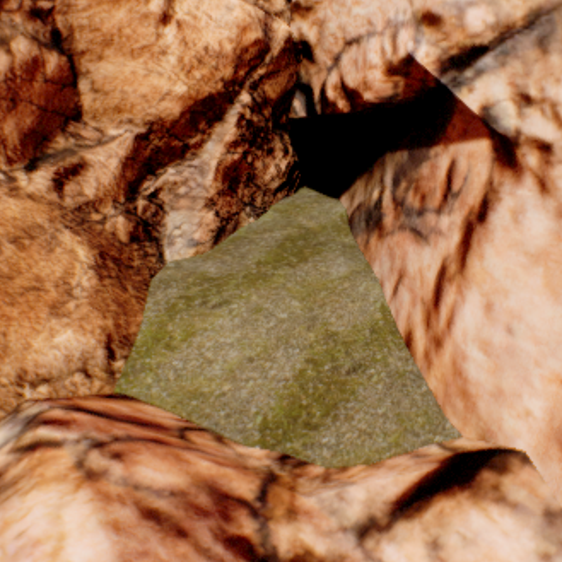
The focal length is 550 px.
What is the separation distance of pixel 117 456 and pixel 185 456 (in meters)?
0.79

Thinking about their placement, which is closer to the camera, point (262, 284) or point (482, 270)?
point (482, 270)

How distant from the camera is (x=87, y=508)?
21.8 feet

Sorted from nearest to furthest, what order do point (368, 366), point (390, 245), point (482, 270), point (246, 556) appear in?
point (246, 556) → point (482, 270) → point (368, 366) → point (390, 245)

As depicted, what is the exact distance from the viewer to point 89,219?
10.5 meters

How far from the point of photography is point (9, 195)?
907cm

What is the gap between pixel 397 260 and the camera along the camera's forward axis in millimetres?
10645

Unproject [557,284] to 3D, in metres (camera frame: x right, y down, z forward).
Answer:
(3.60, 0.05, 6.70)

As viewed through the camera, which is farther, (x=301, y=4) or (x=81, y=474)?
(x=301, y=4)

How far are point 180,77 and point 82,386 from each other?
5.53m

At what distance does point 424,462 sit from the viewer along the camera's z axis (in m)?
7.45

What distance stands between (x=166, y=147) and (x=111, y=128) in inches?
49.2

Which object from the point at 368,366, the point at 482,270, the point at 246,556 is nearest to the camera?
the point at 246,556

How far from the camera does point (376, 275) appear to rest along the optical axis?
11.5 metres

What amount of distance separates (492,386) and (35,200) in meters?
7.66

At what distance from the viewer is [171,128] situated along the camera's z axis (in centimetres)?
1101

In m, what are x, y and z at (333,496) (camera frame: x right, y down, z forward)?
(0.71, 2.59, 7.15)

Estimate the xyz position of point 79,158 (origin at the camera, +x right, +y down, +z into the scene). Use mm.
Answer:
(-3513, -2262, 10222)

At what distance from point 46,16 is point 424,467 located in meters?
8.67

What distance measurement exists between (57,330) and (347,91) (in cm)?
689

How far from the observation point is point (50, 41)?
892cm

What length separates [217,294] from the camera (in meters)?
11.4

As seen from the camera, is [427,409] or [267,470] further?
[427,409]
